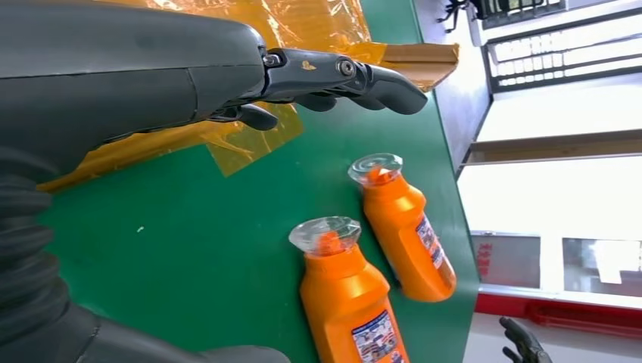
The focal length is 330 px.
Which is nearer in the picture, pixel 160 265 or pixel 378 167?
pixel 160 265

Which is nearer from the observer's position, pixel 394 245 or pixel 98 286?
pixel 98 286

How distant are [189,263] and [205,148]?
76 millimetres

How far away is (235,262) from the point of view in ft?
0.76

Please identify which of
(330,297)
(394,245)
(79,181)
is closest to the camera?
(79,181)

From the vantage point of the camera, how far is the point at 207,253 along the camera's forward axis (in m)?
0.21

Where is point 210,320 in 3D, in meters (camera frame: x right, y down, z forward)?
(-0.073, 0.092, 0.211)

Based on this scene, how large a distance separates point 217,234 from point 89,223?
0.08 meters

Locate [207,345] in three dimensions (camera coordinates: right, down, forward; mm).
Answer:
(-73, 107, 208)

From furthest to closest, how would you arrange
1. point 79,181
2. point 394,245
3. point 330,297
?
point 394,245, point 330,297, point 79,181

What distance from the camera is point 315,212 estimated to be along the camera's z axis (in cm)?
30.3

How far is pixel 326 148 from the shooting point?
0.33 m

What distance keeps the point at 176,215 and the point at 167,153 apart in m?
0.04

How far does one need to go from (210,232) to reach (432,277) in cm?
26.4

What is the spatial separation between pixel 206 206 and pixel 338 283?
116mm

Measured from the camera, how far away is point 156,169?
0.20 metres

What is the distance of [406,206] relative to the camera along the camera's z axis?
1.135 feet

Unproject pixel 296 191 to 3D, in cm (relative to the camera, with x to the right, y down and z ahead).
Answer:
(-2.2, 1.1, 28.8)

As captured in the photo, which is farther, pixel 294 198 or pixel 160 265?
pixel 294 198

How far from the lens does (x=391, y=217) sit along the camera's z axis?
0.34m

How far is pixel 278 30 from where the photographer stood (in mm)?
271

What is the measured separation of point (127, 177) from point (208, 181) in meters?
0.05

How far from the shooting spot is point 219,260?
0.22 metres
